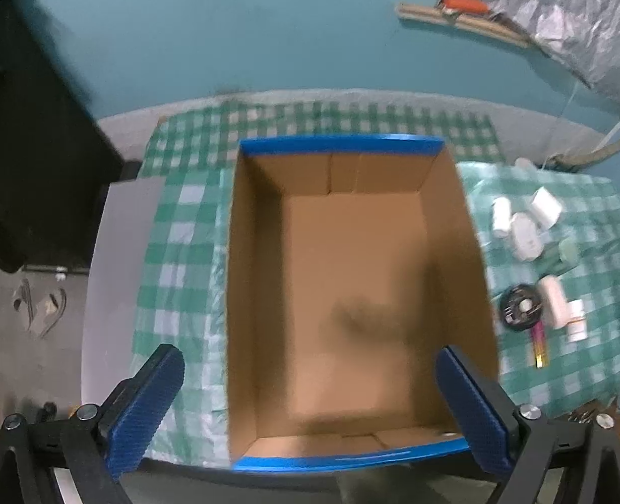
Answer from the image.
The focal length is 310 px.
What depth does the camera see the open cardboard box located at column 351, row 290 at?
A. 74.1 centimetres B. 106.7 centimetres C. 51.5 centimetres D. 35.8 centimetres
D.
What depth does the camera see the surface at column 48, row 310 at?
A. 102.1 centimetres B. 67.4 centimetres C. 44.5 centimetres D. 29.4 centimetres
A.
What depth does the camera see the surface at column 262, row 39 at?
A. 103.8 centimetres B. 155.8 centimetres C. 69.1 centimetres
C.
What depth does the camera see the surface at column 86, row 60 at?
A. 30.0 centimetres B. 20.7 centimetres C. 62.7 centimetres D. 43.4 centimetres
C.
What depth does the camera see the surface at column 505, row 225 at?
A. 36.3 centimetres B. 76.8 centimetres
A.
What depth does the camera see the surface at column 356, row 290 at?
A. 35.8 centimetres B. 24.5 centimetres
A.
